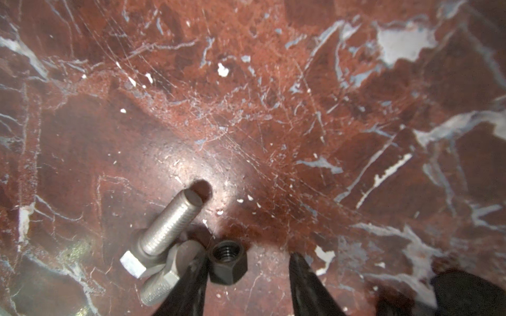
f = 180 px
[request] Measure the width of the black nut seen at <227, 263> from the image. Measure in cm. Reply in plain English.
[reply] For the black nut seen at <227, 263>, the width is 1.8 centimeters.
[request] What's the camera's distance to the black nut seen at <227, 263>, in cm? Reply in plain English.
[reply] The estimated depth of the black nut seen at <227, 263> from the camera is 8.6 centimeters.
